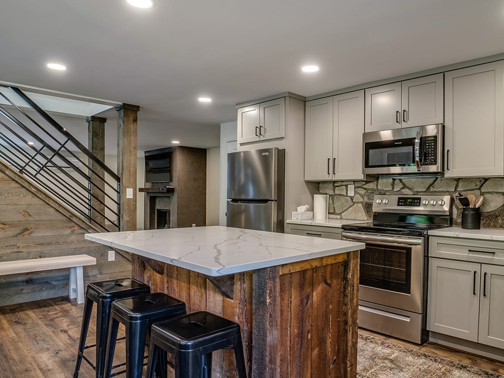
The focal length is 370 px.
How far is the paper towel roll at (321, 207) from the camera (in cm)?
430.1
